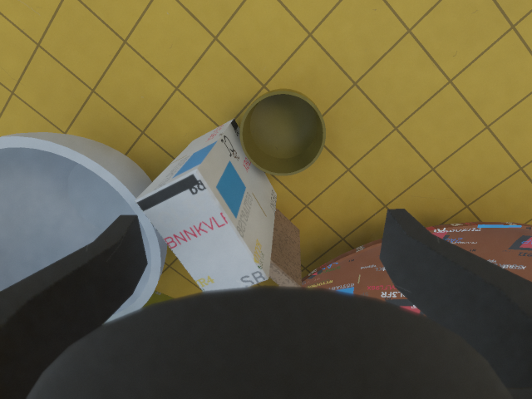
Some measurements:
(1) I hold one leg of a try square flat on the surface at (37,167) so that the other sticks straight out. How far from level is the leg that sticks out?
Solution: 29 degrees
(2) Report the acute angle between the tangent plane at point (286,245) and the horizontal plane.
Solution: 90 degrees
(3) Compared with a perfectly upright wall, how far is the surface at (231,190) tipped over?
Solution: 0 degrees
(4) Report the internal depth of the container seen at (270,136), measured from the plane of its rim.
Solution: 2cm
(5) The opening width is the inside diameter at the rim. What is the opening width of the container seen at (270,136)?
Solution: 4cm
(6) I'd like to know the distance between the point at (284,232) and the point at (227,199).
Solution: 7cm
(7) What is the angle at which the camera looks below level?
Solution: 64 degrees
